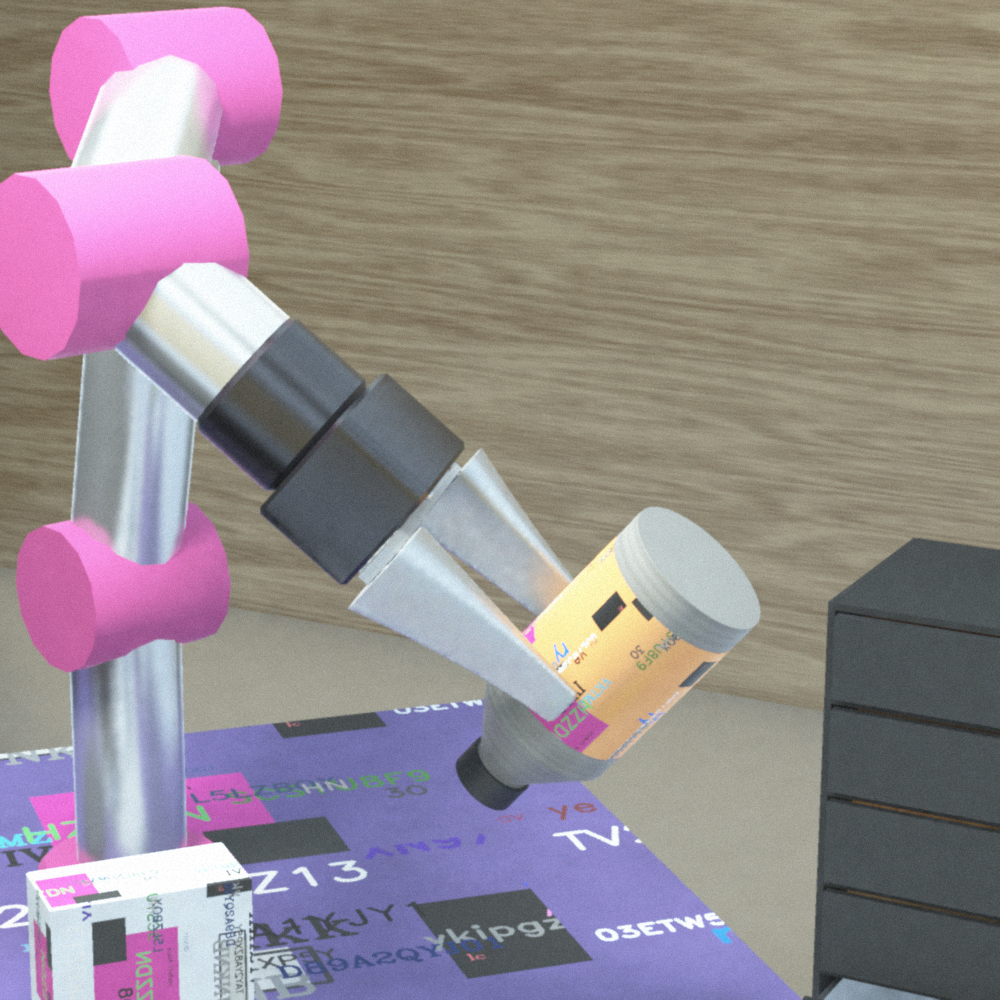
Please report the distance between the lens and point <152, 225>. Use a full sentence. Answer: Measured from the camera, point <152, 225> is 3.5 ft away.
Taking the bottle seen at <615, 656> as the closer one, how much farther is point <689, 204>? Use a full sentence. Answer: The additional distance from the camera to point <689, 204>, beyond the bottle seen at <615, 656>, is 10.1 ft.
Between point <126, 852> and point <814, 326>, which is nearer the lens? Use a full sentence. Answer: For point <814, 326> versus point <126, 852>, closer to the camera is point <126, 852>.
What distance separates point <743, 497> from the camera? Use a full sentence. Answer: The distance between the camera and point <743, 497> comes out to 13.9 ft.
